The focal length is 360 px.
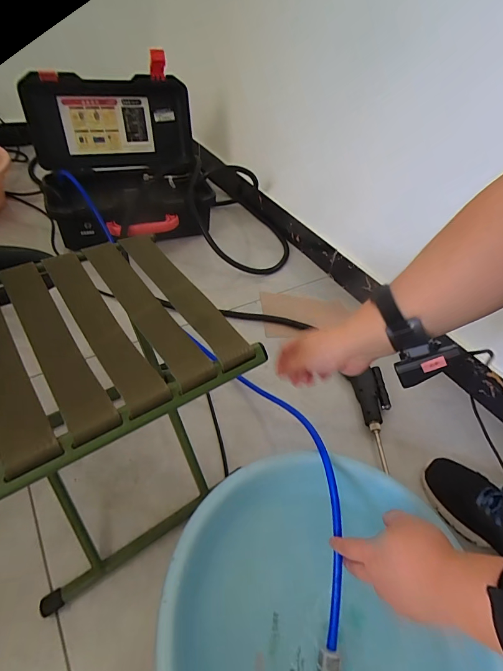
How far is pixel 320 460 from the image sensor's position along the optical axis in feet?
1.619

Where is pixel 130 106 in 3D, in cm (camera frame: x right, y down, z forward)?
(-32.0, -60.5, 94.5)

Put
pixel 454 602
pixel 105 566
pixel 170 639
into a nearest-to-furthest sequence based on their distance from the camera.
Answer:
pixel 454 602 → pixel 170 639 → pixel 105 566

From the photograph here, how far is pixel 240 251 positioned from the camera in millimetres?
1006

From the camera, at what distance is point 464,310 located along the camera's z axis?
349mm

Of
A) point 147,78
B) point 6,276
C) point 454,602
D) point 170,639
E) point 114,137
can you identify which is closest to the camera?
point 454,602

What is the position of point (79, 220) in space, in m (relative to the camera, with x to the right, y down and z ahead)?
(-0.413, -0.276, 0.858)

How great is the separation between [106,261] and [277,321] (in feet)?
1.494

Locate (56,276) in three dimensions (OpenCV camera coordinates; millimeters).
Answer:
(-223, -68, 409)

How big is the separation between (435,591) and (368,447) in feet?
1.154

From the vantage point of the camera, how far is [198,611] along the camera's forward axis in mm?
382

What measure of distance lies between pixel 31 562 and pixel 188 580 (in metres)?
0.238

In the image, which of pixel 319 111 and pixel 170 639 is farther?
pixel 319 111

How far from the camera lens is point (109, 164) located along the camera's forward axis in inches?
38.47

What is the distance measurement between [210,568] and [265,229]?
0.916 m

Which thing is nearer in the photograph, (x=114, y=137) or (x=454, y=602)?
(x=454, y=602)

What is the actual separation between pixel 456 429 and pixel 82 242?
3.087ft

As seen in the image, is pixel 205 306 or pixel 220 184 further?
pixel 220 184

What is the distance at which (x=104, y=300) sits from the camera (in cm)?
40.1

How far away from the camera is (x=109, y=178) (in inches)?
37.14

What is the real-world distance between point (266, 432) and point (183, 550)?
266 mm

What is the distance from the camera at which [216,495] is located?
44.9 cm

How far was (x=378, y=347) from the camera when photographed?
400mm
